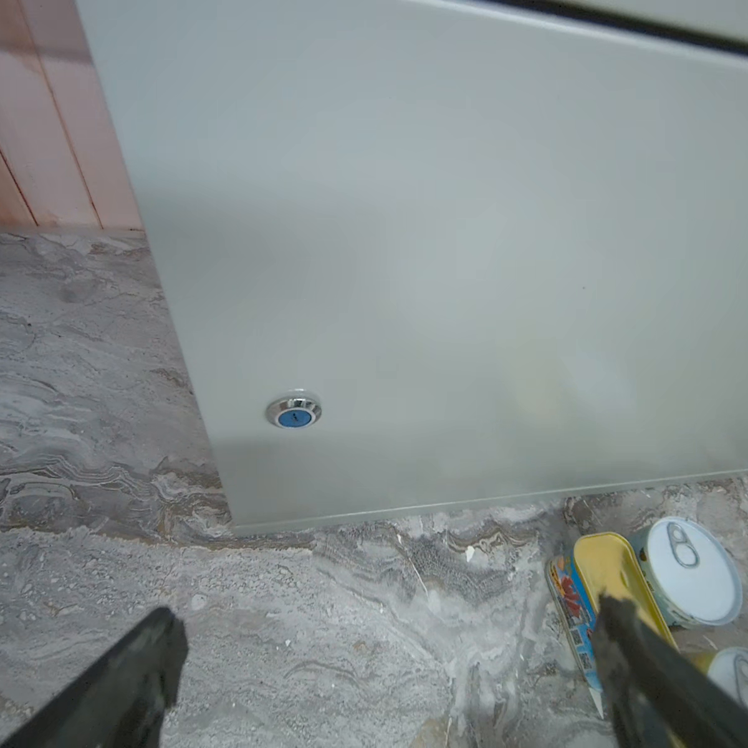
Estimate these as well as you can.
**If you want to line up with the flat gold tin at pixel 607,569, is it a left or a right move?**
right

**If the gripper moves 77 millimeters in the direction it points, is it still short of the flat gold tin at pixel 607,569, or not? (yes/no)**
yes

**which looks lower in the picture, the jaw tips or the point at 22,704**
In the picture, the point at 22,704 appears lower than the jaw tips.

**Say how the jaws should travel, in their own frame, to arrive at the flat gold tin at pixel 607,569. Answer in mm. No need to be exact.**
Move the gripper 177 millimeters right, 178 millimeters down and 168 millimeters forward.

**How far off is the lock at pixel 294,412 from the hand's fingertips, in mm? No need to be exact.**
Estimated at 121 millimeters.

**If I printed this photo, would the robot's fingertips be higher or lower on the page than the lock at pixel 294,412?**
In the photo, the robot's fingertips appear lower than the lock at pixel 294,412.

